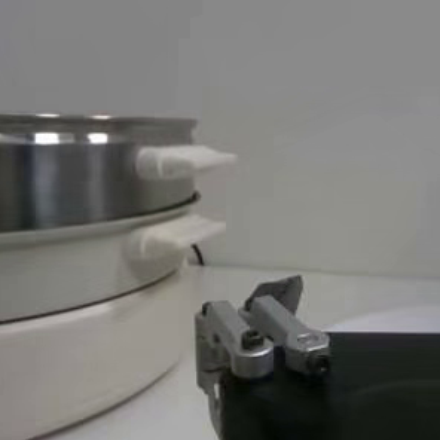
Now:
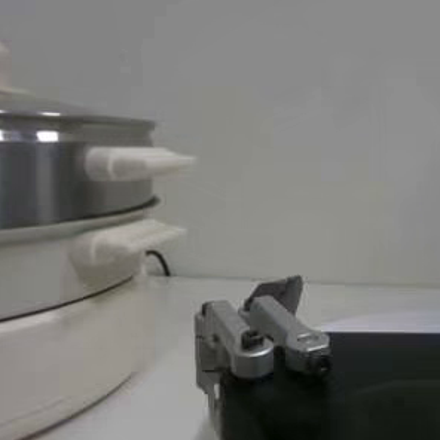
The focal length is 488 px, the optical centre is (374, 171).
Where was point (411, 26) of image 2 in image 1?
out of view
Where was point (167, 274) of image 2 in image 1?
[201, 263]
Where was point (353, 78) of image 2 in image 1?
[382, 71]
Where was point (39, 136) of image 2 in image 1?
[91, 138]
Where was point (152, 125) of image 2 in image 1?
[194, 123]
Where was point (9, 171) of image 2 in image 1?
[64, 172]
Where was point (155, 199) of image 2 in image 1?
[196, 195]
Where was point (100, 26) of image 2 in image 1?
[134, 19]
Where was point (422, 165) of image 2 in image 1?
out of view
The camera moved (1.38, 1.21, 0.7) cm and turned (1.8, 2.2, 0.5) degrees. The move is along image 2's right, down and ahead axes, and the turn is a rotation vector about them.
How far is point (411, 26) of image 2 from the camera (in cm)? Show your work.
In image 1: out of view, so can't triangulate
Depth: about 67.7 cm
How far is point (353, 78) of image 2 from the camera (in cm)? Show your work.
In image 1: (382, 71)
Lens distortion: small
Without the rotation = (382, 71) rotated by (-1.8, -2.2, -0.5) degrees = (362, 87)
Disparity in x = 362 - 353 = 9 px, too small to triangulate
Depth: about 68.9 cm
